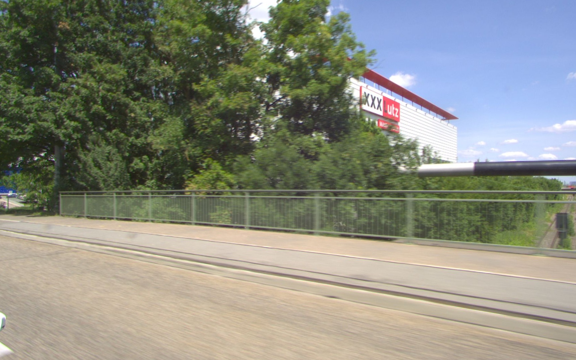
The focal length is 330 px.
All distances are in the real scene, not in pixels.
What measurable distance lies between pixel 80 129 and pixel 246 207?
33.1 feet

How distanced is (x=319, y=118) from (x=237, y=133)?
4524mm

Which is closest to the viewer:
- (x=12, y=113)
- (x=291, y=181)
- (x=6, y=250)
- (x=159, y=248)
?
(x=159, y=248)

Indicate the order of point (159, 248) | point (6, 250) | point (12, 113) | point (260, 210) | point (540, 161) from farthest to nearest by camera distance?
point (540, 161)
point (12, 113)
point (260, 210)
point (6, 250)
point (159, 248)

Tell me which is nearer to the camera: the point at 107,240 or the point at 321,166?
the point at 107,240

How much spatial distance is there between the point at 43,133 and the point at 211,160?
30.5 ft

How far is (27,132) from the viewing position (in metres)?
17.4

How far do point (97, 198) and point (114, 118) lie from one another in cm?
422

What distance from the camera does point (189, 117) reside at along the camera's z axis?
17398 millimetres

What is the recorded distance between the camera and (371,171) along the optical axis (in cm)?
1301

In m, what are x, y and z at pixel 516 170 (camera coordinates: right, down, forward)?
(14.48, -0.60, 20.47)

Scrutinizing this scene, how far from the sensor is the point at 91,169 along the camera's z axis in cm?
1530

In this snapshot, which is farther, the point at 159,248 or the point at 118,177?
the point at 118,177

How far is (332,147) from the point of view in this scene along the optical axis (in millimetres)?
13862

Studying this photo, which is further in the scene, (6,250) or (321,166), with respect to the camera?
(321,166)

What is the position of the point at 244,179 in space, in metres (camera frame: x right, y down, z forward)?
(-1.51, -0.02, 11.45)

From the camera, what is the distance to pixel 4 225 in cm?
1163

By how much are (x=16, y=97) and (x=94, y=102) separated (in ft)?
10.6

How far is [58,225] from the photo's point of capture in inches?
457

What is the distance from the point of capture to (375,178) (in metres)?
13.7

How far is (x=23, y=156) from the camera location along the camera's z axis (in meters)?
20.9

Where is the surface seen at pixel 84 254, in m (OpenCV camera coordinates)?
(-4.46, 1.57, 7.34)

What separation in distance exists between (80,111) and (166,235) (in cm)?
1044
